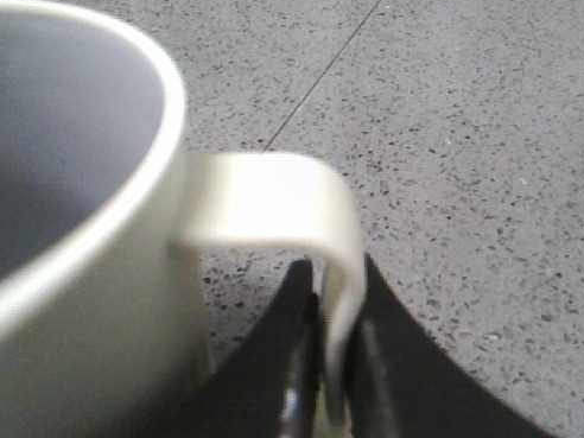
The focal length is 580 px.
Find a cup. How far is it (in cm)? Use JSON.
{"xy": [81, 211], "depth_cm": 11.5}
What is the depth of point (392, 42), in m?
0.284
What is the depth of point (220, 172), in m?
0.082
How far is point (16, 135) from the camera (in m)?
0.106
